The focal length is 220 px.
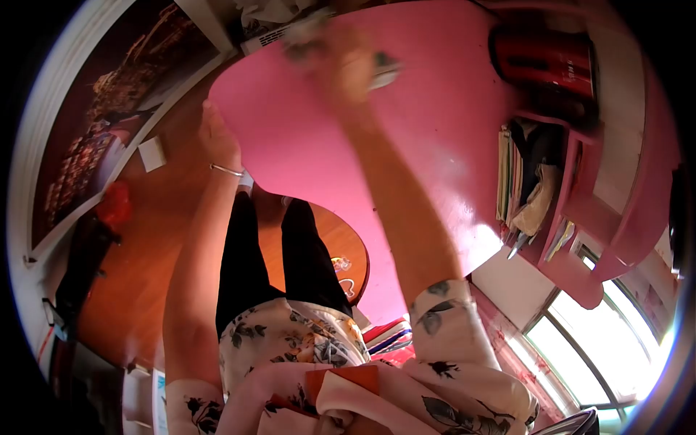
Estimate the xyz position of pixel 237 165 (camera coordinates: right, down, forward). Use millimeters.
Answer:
(-152, -76, 277)

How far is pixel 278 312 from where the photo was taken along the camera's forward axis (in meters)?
0.39

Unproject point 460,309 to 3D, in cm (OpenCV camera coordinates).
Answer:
(11.6, 9.0, 19.4)

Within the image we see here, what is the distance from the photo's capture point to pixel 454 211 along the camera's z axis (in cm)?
49.1

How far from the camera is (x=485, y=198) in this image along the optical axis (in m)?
0.51

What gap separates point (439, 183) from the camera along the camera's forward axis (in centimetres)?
43.3

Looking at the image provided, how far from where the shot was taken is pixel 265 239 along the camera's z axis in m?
1.09

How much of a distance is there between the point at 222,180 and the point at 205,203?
38mm

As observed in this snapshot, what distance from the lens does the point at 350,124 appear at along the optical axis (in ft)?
0.85

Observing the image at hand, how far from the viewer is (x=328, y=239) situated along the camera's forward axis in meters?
1.34

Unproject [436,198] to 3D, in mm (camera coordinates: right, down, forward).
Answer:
(194, -47, 451)

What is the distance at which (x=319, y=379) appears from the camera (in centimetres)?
18.8

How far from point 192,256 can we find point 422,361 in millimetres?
292

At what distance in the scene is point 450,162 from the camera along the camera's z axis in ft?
1.35

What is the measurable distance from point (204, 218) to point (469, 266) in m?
0.72
